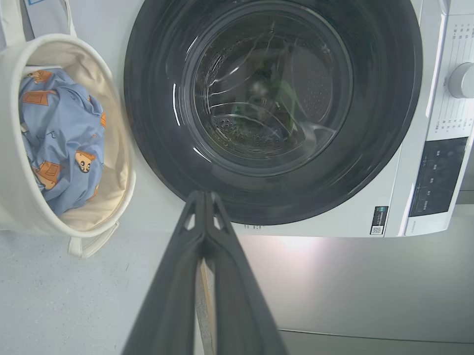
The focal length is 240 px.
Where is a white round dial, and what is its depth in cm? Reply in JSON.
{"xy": [466, 80], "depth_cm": 37.1}
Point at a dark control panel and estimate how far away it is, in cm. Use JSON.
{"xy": [437, 175], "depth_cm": 45.1}
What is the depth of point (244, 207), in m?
0.50
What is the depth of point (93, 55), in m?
0.42
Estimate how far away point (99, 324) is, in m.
0.73
